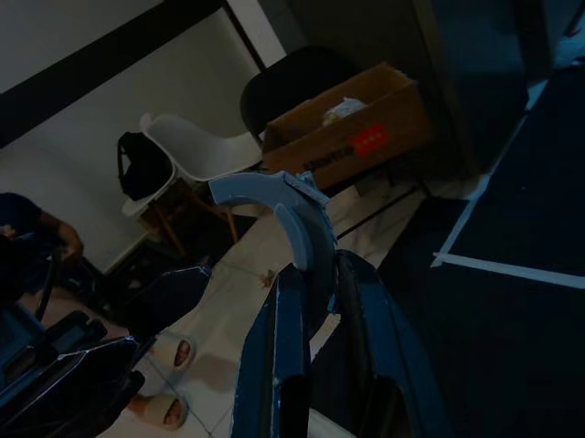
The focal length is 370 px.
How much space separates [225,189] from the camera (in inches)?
4.53

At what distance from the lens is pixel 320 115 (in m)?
1.227

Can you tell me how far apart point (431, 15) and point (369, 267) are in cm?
119.3

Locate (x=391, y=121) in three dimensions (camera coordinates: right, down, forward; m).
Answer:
(0.264, -0.232, 0.970)

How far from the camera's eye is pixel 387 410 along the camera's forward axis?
0.066m

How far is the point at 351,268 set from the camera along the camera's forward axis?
0.092 metres

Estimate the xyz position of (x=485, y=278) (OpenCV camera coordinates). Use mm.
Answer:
(536, 187, 1016)

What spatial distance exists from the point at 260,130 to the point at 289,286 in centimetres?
121.4

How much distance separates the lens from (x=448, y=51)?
113.4 cm

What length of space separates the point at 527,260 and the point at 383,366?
3.665ft

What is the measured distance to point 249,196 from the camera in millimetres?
115

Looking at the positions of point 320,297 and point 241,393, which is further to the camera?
point 320,297

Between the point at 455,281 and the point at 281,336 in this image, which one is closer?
the point at 281,336

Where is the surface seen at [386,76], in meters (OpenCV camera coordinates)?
(0.301, -0.422, 1.168)

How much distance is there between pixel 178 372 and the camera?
140.6cm

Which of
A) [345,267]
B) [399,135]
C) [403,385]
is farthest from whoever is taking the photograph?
[399,135]

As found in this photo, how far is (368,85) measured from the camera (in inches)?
46.51

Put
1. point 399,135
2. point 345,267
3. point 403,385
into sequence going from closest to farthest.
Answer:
point 403,385, point 345,267, point 399,135

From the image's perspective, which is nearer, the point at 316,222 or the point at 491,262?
the point at 316,222

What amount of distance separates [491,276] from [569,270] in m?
0.174

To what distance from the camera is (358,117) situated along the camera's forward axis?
95.8cm

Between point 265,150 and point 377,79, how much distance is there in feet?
1.379

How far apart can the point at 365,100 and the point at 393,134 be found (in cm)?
26.4
